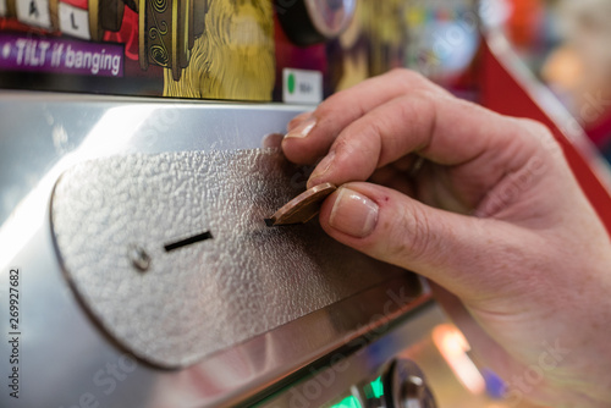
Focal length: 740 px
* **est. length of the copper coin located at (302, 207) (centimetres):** 2.6
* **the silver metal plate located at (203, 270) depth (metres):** 0.227
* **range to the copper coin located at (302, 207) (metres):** 0.249
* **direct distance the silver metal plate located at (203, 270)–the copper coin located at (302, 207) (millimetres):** 42
